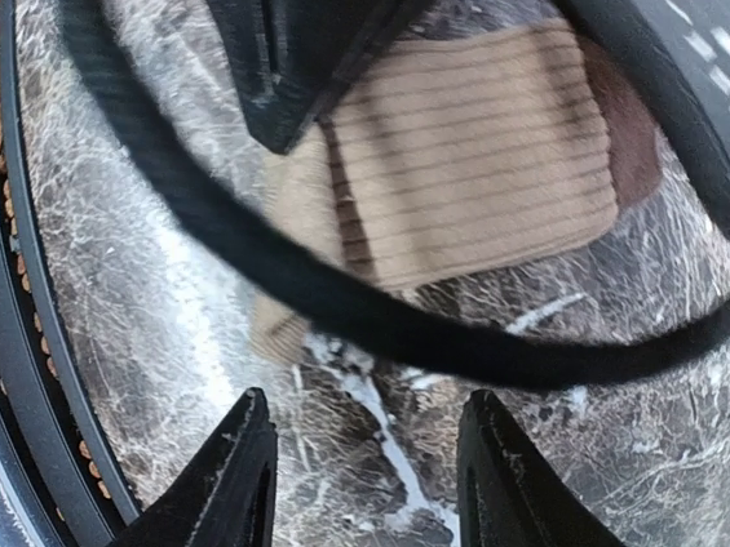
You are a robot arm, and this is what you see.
Q1. what's the real distance the sock seen at (x=477, y=159) to the point at (x=699, y=487)
A. 19.3 centimetres
B. 40.0 centimetres
A1. A.

Q2. What's the as-the-crow-flies distance from the point at (x=149, y=294) to the point at (x=604, y=281)?
A. 16.0 centimetres
B. 10.7 centimetres
C. 7.1 centimetres
A2. A.

Q3. Measured from the camera, is the sock seen at (x=477, y=159) farther than the point at (x=699, y=487)?
A. No
B. Yes
A3. A.

Q4. What depth would a depth sensor at the camera report for the point at (x=247, y=178)?
A. 8.9 centimetres
B. 13.6 centimetres
A4. B.

Q5. Looking at this photo, what's the depth of the point at (x=452, y=481)?
A. 3.4 centimetres
B. 1.7 centimetres
C. 7.1 centimetres
D. 14.5 centimetres
A5. D.

